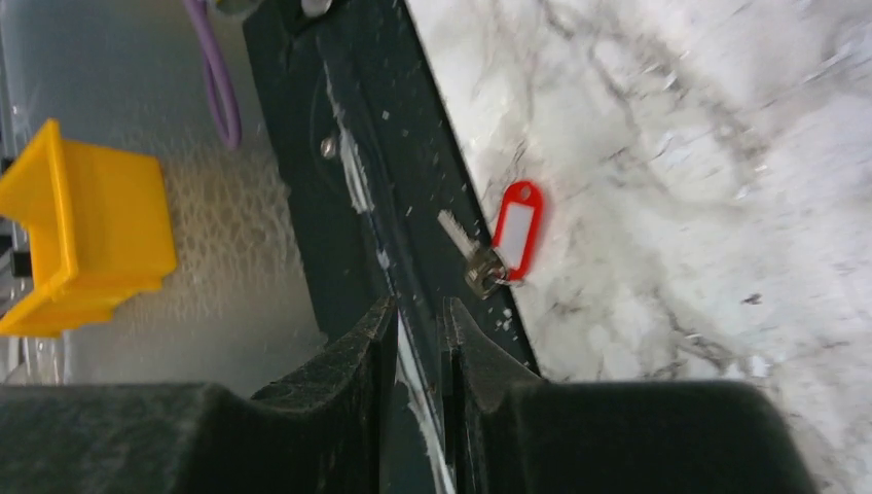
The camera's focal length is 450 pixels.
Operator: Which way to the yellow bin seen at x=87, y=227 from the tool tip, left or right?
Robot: left
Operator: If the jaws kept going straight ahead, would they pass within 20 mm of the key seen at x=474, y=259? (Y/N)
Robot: N.
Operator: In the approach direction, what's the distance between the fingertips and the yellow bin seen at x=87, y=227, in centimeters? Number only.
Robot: 13.0
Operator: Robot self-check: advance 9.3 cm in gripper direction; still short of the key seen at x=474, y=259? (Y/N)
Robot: N.
